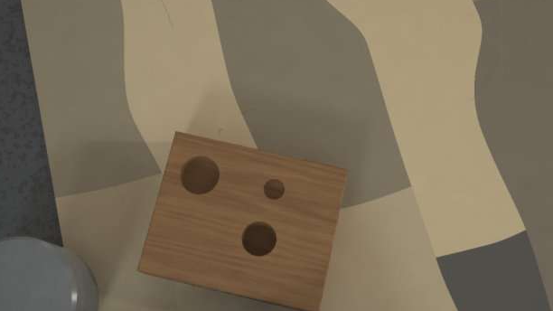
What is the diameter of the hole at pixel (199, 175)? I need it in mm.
15
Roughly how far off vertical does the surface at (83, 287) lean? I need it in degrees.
0
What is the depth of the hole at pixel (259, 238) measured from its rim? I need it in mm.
11
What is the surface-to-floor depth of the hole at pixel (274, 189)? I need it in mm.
4
